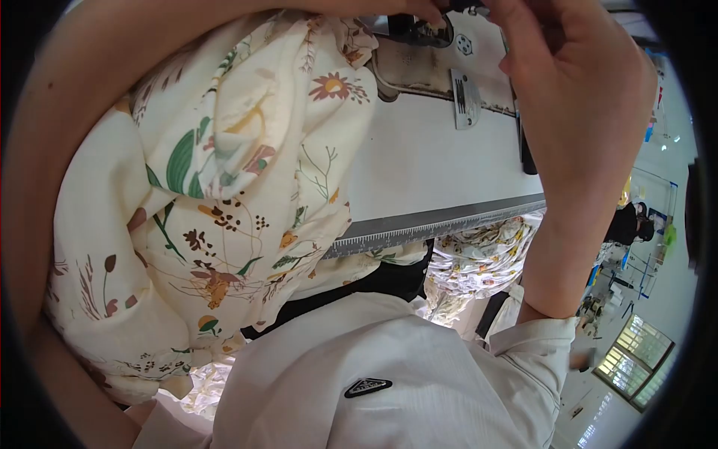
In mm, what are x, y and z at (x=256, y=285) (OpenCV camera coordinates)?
(-51, 36, 111)

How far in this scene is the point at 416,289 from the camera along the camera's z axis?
0.410 m

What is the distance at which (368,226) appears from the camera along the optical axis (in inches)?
7.76

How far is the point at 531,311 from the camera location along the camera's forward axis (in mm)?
209

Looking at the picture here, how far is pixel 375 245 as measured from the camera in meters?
0.212

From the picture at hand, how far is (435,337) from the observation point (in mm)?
262

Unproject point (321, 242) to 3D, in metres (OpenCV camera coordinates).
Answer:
(-0.021, 0.018, 0.160)

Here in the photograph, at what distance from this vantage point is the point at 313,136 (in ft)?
0.366

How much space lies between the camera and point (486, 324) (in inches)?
66.98

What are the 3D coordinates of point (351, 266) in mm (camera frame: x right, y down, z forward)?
(0, 74, 343)

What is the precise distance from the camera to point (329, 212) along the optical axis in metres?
0.130

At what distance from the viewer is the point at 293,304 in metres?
0.298
